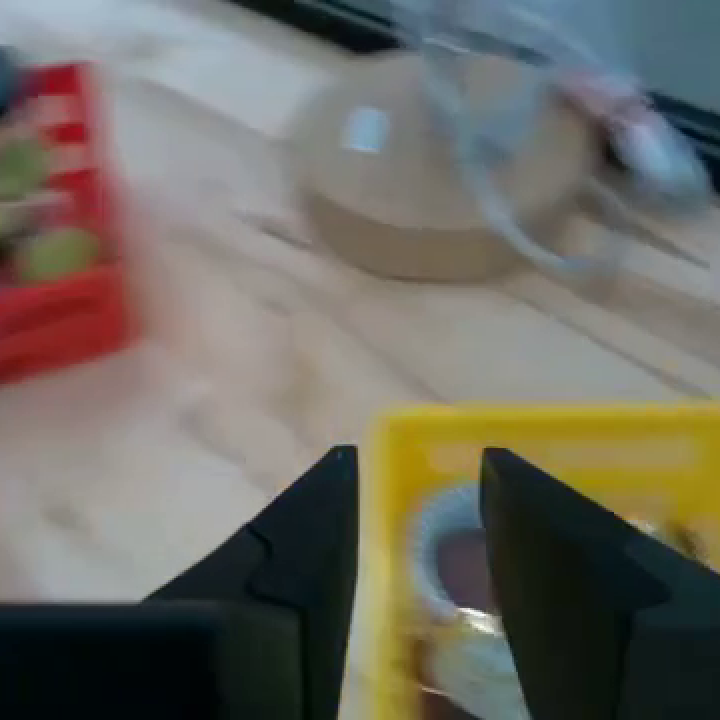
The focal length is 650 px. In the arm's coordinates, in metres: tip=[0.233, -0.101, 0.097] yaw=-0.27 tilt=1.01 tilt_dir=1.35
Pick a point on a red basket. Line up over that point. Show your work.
Red basket: at (35, 329)
Spot straight below the gripper: (421, 597)
Gap right in the image ≈ -0.141 m
Gap up in the image ≈ 0.109 m
Image right, in the arm's axes = (cos(yaw), sin(yaw)) = (cos(-0.27), sin(-0.27)) = (0.964, -0.267)
Image up, in the arm's axes = (-sin(yaw), cos(yaw)) = (0.267, 0.964)
Move = gap right × image right + gap up × image up = -0.141 × (0.964, -0.267) + 0.109 × (0.267, 0.964) = (-0.107, 0.143) m
Goal = tip + move = (0.233, -0.101) + (-0.107, 0.143) = (0.126, 0.042) m
Distance to move = √((-0.107)² + 0.143²) = 0.179 m
Already lined up (within 0.02 m)? 0.179 ≥ 0.02, so no
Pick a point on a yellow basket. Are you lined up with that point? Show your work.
Yellow basket: at (693, 467)
Spot straight below the gripper: (421, 597)
Gap right in the image ≈ 0.085 m
Gap up in the image ≈ 0.043 m
Image right, in the arm's axes = (cos(yaw), sin(yaw)) = (cos(-0.27), sin(-0.27)) = (0.964, -0.267)
Image up, in the arm's axes = (-sin(yaw), cos(yaw)) = (0.267, 0.964)
Move = gap right × image right + gap up × image up = 0.085 × (0.964, -0.267) + 0.043 × (0.267, 0.964) = (0.093, 0.019) m
Goal = tip + move = (0.233, -0.101) + (0.093, 0.019) = (0.326, -0.082) m
Distance to move = √(0.093² + 0.019²) = 0.095 m
Lined up (within 0.02 m)? 0.095 ≥ 0.02, so no
